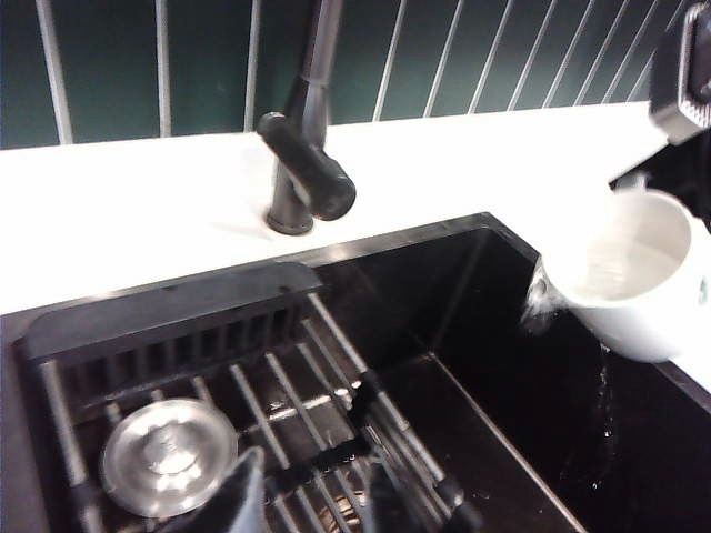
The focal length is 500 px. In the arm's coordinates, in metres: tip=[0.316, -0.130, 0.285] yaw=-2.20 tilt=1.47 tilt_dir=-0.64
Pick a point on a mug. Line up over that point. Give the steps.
Mug: at (628, 279)
Spot straight below the gripper: below the picture
Offset right in the picture ≈ 0.192 m
Offset up in the picture ≈ 0.212 m
Picture right, in the arm's axes = (cos(yaw), sin(yaw)) = (cos(-2.20), sin(-2.20)) = (-0.589, -0.808)
Picture up, in the arm's axes = (-sin(yaw), cos(yaw)) = (0.808, -0.589)
Move = offset right * picture right + offset up * picture up = 0.192 * (-0.589, -0.808) + 0.212 * (0.808, -0.589) = (0.058, -0.280) m
Target = tip + move = (0.316, -0.130) + (0.058, -0.280) = (0.374, -0.410) m
Distance to move = sqrt(0.058^2 + (-0.280)^2) = 0.286 m
Lined up already (within 0.02 m)? 0.286 >= 0.02, so no
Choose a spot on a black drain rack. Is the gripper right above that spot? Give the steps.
Black drain rack: at (201, 355)
Spot straight below the gripper: below the picture
Offset right in the picture ≈ -0.091 m
Offset up in the picture ≈ 0.233 m
Picture right, in the arm's axes = (cos(yaw), sin(yaw)) = (cos(-2.20), sin(-2.20)) = (-0.589, -0.808)
Picture up, in the arm's axes = (-sin(yaw), cos(yaw)) = (0.808, -0.589)
Move = offset right * picture right + offset up * picture up = -0.091 * (-0.589, -0.808) + 0.233 * (0.808, -0.589) = (0.242, -0.064) m
Target = tip + move = (0.316, -0.130) + (0.242, -0.064) = (0.558, -0.194) m
Distance to move = sqrt(0.242^2 + (-0.064)^2) = 0.250 m
Lined up (within 0.02 m)? 0.250 >= 0.02, so no
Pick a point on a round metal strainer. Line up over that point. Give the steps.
Round metal strainer: at (168, 455)
Spot straight below the gripper: below the picture
Offset right in the picture ≈ -0.091 m
Offset up in the picture ≈ 0.151 m
Picture right, in the arm's axes = (cos(yaw), sin(yaw)) = (cos(-2.20), sin(-2.20)) = (-0.589, -0.808)
Picture up, in the arm's axes = (-sin(yaw), cos(yaw)) = (0.808, -0.589)
Move = offset right * picture right + offset up * picture up = -0.091 * (-0.589, -0.808) + 0.151 * (0.808, -0.589) = (0.176, -0.015) m
Target = tip + move = (0.316, -0.130) + (0.176, -0.015) = (0.492, -0.145) m
Distance to move = sqrt(0.176^2 + (-0.015)^2) = 0.177 m
Lined up already (within 0.02 m)? 0.177 >= 0.02, so no
